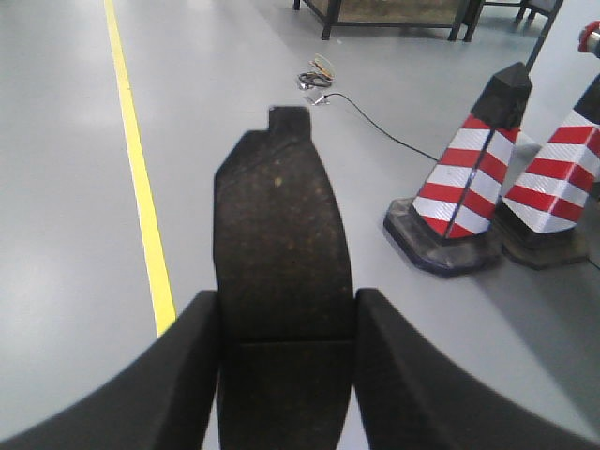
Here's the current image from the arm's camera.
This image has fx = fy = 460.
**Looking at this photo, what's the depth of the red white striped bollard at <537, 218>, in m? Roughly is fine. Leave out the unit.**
1.71

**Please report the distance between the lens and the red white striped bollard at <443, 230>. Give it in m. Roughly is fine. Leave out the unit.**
1.61

